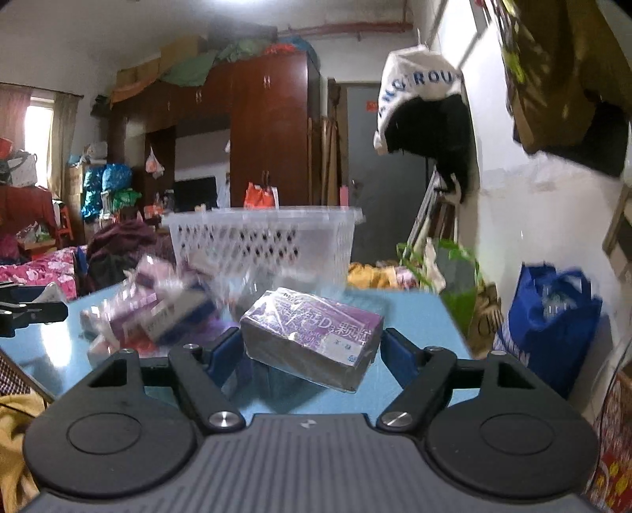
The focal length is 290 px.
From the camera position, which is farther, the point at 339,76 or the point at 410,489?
the point at 339,76

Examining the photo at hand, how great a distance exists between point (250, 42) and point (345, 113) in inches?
48.76

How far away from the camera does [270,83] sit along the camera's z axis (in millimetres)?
2357

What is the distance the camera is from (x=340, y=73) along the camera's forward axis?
105.48 inches

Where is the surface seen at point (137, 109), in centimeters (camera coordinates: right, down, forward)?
(-209.9, -182.8, 269.9)

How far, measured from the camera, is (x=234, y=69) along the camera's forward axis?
2381mm

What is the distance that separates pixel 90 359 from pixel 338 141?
2941mm

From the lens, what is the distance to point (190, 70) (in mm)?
2437

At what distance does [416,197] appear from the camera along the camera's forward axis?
264.9cm

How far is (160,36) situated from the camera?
2455 mm

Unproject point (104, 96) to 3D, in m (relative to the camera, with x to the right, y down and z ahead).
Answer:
(-2.854, -2.270, 2.765)

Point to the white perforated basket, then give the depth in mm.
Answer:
(260, 237), 340 mm

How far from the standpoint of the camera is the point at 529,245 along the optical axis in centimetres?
68.8

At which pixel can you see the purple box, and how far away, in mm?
(312,336), 116 mm

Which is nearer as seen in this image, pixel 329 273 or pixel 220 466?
pixel 220 466

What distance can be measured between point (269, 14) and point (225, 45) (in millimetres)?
685

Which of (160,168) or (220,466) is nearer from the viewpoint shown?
(220,466)

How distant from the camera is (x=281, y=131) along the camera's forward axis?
2.451m

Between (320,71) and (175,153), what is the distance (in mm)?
1985
